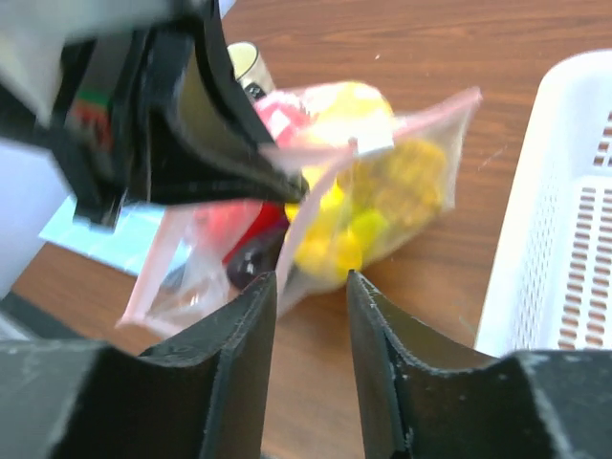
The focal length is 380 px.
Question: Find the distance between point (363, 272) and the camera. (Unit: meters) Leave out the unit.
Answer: 0.365

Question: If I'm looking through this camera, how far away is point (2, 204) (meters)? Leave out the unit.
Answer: 0.543

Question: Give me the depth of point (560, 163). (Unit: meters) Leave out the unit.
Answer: 0.289

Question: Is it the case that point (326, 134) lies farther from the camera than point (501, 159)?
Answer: No

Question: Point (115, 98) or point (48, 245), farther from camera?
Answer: point (48, 245)

